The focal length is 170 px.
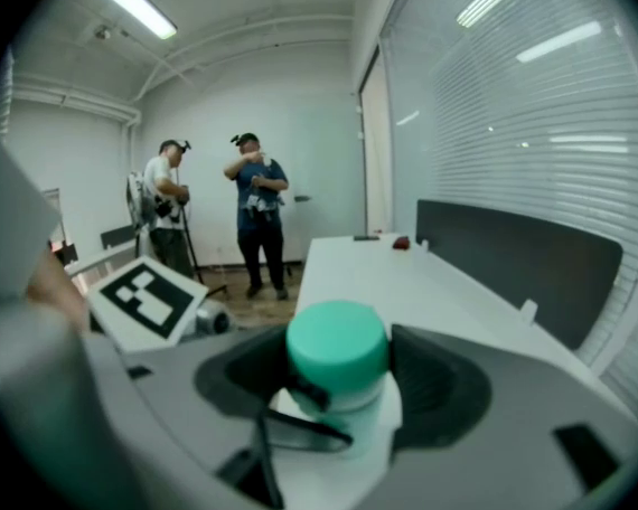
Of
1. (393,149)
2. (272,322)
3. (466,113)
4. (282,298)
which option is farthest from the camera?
(282,298)

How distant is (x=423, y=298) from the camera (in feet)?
1.435

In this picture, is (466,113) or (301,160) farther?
(301,160)

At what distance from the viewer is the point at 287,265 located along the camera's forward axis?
8.521ft

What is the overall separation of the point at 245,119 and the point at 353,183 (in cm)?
188.4

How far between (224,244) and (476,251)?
3027 millimetres

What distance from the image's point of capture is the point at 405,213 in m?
0.971

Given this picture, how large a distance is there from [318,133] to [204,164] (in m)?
1.845

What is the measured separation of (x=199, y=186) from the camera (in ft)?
7.512

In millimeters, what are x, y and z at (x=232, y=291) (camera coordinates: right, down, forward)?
(-1135, 481, 2084)

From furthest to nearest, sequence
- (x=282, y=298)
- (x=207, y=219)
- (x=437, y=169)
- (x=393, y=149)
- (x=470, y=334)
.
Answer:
(x=207, y=219)
(x=282, y=298)
(x=393, y=149)
(x=437, y=169)
(x=470, y=334)

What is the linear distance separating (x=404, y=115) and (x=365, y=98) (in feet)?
4.586

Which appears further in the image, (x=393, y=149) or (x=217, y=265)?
(x=217, y=265)

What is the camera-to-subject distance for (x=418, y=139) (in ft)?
2.262

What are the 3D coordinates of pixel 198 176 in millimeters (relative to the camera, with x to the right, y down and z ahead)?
(-1943, -1215, 2236)

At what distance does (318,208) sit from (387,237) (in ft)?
4.178

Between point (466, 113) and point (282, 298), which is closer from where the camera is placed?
point (466, 113)

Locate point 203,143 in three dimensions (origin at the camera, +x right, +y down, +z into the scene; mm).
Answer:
(-1859, -1697, 2063)

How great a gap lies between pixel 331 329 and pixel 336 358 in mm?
17

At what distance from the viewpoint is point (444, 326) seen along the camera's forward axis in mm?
324

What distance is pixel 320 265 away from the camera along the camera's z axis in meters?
0.732

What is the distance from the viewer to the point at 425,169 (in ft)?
2.248

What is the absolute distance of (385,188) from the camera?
2183 millimetres
